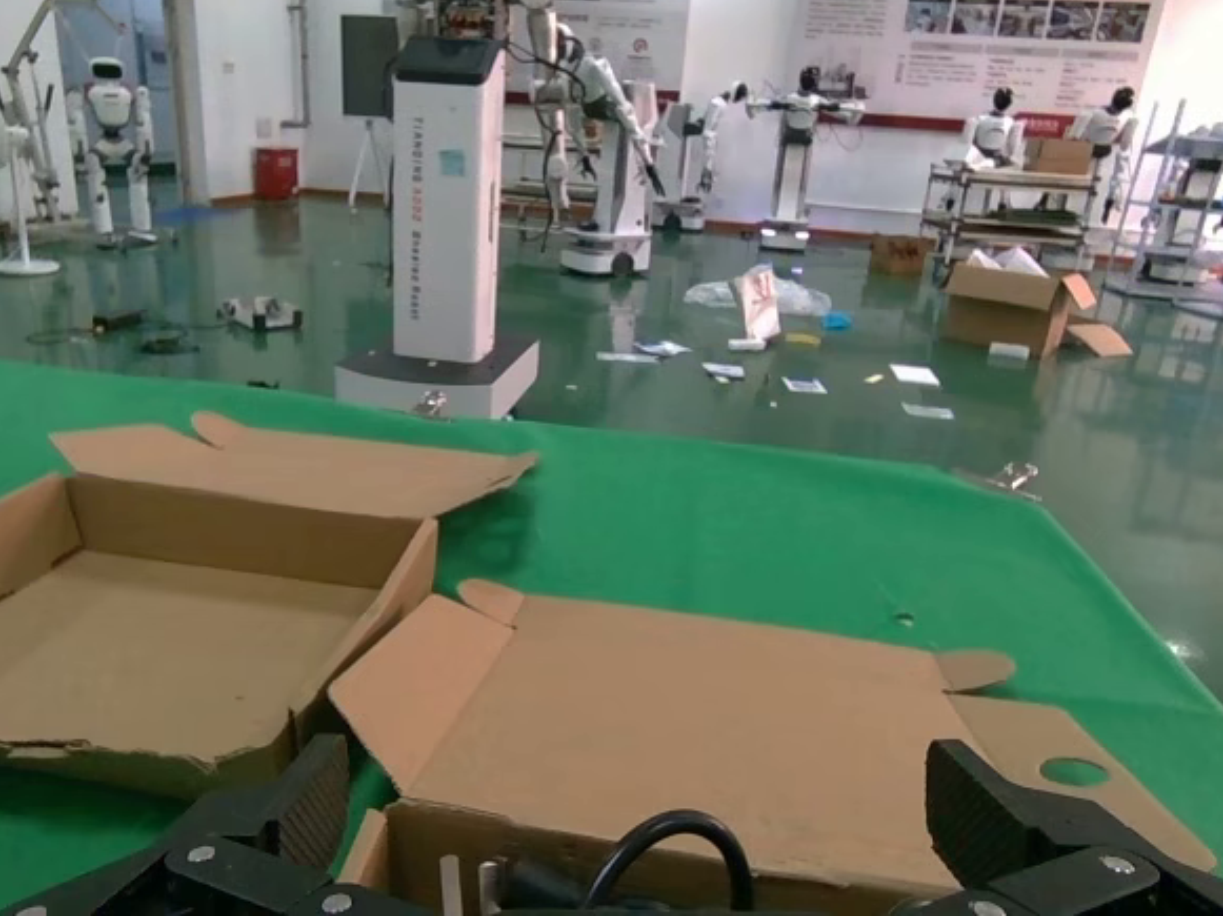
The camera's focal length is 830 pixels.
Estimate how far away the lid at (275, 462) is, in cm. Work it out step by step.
Physical size ≈ 30.7 cm
Opposite edges: (56, 434), (492, 491)
Size in the image = sqrt((492 - 56)^2 + (491 - 434)^2) = 440 px
Distance = focal length * physical size / size in the image = 830 * 30.7 / 440 = 57.9 cm
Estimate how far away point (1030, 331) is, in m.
4.185
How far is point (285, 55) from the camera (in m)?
6.913
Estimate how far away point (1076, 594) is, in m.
0.559
